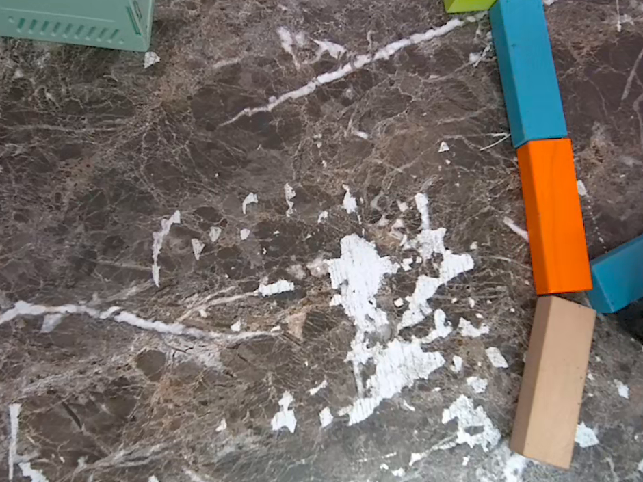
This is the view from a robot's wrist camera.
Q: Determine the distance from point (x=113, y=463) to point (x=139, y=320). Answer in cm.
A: 7.3
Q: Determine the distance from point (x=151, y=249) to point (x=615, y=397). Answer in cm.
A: 29.7
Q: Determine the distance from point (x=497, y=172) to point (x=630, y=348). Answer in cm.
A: 13.5
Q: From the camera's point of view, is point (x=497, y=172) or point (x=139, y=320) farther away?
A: point (x=497, y=172)
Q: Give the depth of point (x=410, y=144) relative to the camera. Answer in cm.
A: 29.7
